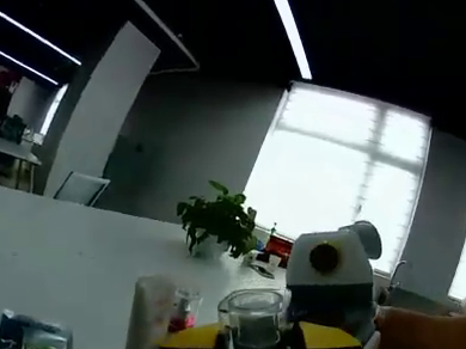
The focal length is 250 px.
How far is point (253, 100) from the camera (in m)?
2.901
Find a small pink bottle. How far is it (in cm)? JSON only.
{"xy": [184, 308], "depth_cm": 24.5}
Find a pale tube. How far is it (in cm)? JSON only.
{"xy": [152, 312], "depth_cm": 19.3}
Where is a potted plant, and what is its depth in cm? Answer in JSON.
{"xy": [220, 216], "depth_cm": 105.2}
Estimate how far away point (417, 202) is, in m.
2.156
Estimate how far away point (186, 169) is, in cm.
296.6
